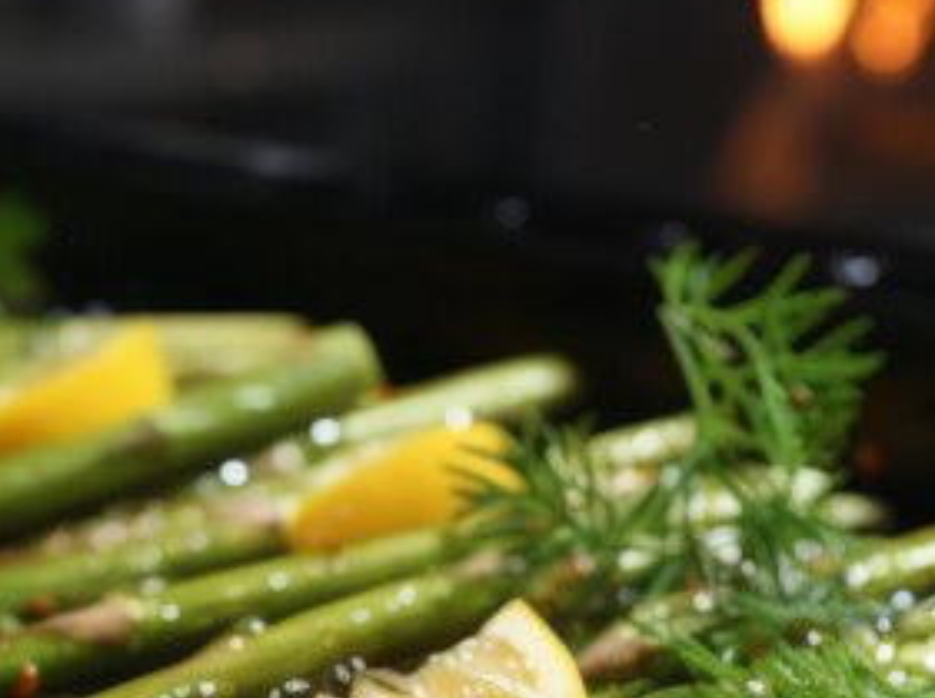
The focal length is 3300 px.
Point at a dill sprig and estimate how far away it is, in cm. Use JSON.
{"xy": [727, 463], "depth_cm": 41.9}
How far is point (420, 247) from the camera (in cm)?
52.3
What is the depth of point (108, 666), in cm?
41.6
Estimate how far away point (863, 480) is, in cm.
46.9
